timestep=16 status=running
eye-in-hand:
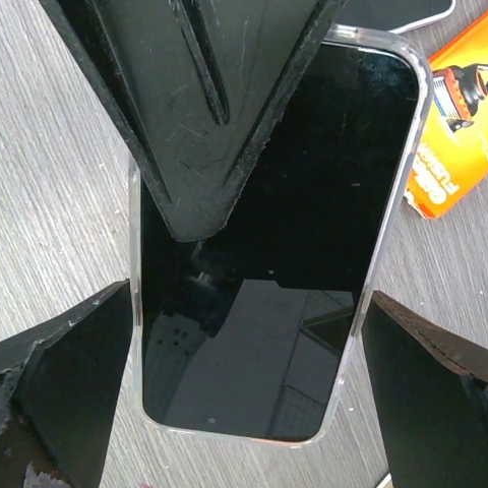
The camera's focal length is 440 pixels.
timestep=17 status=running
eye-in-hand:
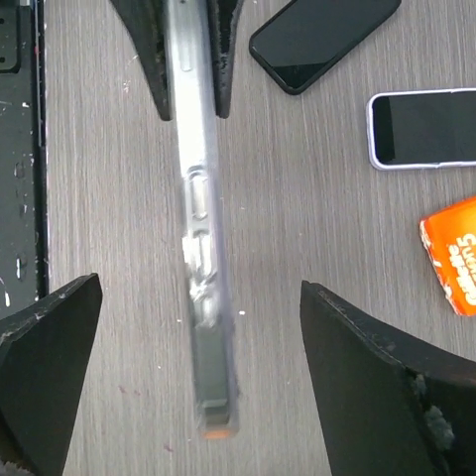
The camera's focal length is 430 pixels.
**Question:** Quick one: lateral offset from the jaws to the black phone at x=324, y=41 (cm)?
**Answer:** right: 11.9cm

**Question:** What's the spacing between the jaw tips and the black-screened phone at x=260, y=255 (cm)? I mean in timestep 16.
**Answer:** 2.1cm

